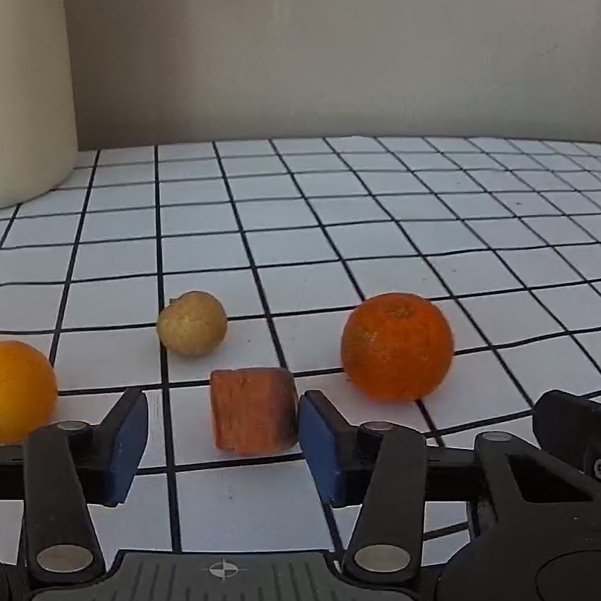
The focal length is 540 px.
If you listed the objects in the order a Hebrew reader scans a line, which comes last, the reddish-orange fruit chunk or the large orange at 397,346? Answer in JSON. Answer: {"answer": "the reddish-orange fruit chunk"}
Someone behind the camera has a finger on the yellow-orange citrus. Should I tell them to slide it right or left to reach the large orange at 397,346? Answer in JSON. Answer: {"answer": "right"}
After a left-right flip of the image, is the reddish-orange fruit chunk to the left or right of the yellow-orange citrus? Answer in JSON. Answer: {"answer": "left"}
